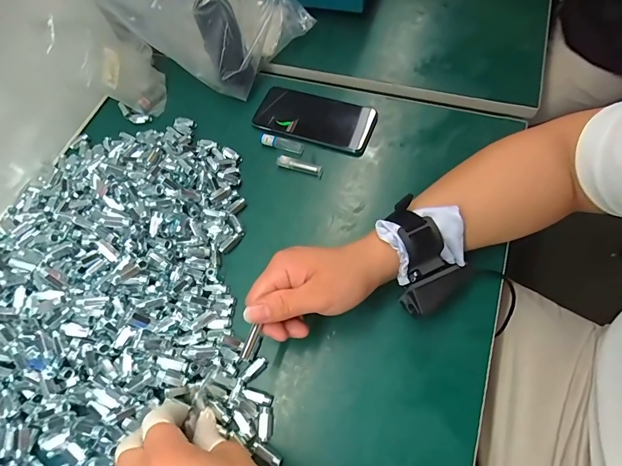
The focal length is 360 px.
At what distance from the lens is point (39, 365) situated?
13.30 inches

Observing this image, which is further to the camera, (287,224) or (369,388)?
(287,224)

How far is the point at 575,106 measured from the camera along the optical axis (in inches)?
30.06

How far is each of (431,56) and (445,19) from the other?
0.080m

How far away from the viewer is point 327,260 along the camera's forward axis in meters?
0.307

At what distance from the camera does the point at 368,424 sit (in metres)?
0.321

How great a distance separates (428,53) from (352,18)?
12.9cm

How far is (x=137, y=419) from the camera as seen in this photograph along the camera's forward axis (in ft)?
1.076

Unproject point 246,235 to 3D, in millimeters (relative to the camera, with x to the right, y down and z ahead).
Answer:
(-74, 3, 416)

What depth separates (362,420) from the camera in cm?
32.2

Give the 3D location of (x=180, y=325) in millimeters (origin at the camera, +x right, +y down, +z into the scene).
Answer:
(-129, 91, 355)

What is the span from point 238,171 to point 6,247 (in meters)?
0.257

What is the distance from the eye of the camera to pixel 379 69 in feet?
1.723

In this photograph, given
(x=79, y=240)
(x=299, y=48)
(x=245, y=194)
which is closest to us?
(x=79, y=240)

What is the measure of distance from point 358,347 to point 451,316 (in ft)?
0.311

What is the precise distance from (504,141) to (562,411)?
32.3cm

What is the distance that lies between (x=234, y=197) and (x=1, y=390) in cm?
29.5

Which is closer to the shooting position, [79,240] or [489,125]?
[79,240]

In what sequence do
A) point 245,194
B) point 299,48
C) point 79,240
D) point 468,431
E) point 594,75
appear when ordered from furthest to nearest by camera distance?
point 594,75, point 299,48, point 245,194, point 79,240, point 468,431

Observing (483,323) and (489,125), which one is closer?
(483,323)

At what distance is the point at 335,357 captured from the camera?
0.348m

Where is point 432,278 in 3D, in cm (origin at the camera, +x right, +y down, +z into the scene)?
(11.1, 4.1, 32.9)

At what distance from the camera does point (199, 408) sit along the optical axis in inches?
12.78
